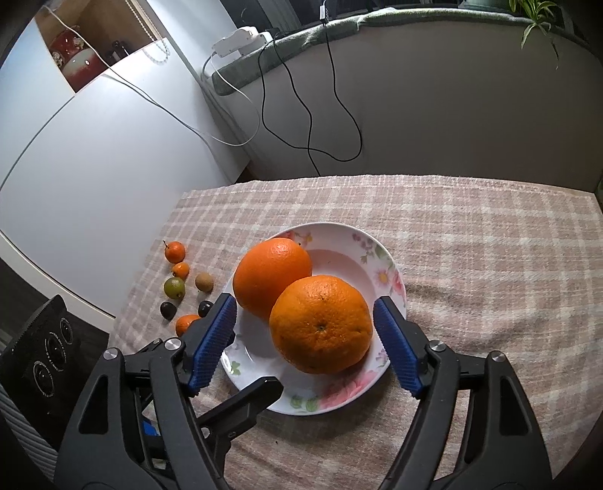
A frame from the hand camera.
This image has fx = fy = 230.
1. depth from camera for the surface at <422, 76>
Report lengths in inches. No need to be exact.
Roughly 13 in.
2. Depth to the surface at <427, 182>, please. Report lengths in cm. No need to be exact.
Depth: 25 cm.
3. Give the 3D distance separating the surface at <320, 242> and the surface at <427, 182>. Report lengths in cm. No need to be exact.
Estimated: 15 cm.
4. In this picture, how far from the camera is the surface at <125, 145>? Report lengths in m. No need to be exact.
0.38 m from the camera.
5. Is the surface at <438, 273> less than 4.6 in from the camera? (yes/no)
no
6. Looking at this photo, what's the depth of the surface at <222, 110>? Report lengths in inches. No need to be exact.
Looks like 23 in.
